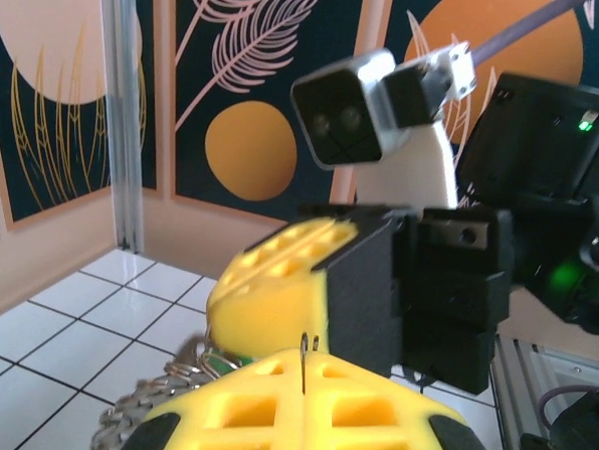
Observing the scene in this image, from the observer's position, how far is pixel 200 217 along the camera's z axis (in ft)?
2.596

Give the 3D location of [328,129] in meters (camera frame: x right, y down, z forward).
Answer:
(0.013, -0.042, 0.176)

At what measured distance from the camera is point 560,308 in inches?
8.77

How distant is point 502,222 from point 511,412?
0.506 metres

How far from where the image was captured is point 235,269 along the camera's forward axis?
0.148m

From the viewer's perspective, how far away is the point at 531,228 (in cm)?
21.7

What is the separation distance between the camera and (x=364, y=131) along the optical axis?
163 millimetres

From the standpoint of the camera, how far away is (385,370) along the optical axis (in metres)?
0.147

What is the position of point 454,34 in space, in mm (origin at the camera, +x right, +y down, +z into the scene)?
(217, -266, 556)

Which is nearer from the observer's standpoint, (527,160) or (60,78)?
(527,160)

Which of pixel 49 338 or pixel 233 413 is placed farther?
pixel 49 338

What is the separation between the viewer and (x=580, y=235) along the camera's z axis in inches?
8.38

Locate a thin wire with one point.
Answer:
(305, 346)

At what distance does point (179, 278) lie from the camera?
2.349 feet

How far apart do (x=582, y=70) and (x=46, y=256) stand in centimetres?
85.7

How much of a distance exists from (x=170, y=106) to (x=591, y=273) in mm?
690

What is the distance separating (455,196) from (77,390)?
1.632 ft

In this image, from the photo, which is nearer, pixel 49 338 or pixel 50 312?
pixel 49 338
